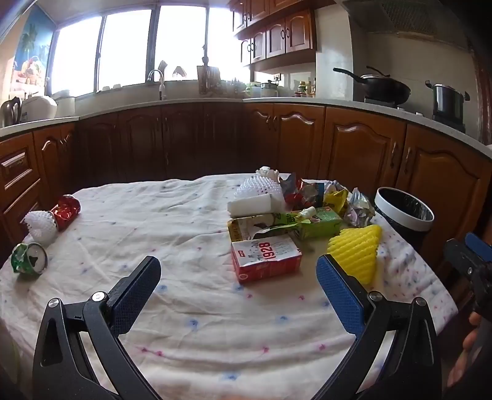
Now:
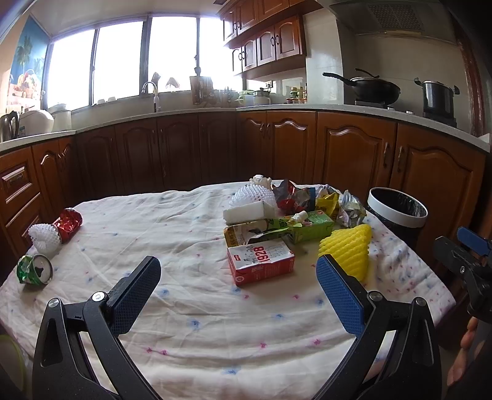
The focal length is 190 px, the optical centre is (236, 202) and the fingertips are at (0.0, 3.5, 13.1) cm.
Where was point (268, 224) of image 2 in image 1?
[274, 219]
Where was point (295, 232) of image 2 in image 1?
[302, 228]
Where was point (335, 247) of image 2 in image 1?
[345, 247]
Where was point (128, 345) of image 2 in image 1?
[124, 344]
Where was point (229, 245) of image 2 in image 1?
[233, 239]
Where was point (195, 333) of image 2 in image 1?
[193, 334]
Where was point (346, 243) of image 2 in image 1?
[356, 243]
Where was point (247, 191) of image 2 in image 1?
[253, 183]
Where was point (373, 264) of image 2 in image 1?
[380, 267]
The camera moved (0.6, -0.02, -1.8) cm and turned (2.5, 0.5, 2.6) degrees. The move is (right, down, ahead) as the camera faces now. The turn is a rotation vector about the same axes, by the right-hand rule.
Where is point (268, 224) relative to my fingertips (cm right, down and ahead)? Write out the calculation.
In image 1: (274, 219)
Lens distortion: small
Corrected for the turn = (274, 219) rotated by (-2.5, -0.5, -2.6) degrees = (273, 226)
Parallax in x = 273 - 268 = 5 px, too small to triangulate
Estimated depth ≈ 29.4 cm
Right of the camera ≈ 5.0 cm
Down from the camera ≈ 3.6 cm
Offset = (right, down, depth) - fingertips = (5.0, 3.6, 29.4) - (0.0, 3.5, 13.1) = (5.0, 0.1, 16.3) cm
Between the fingers? no
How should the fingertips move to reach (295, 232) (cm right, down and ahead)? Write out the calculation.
In image 1: (302, 228)
Lens distortion: small
Corrected for the turn = (302, 228) rotated by (-2.5, -0.5, -2.6) degrees = (302, 233)
Parallax in x = 302 - 295 = 7 px, too small to triangulate
Estimated depth ≈ 30.1 cm
Right of the camera ≈ 9.7 cm
Down from the camera ≈ 5.0 cm
Offset = (right, down, depth) - fingertips = (9.7, 5.0, 30.1) - (0.0, 3.5, 13.1) = (9.7, 1.5, 17.0) cm
Between the fingers? no
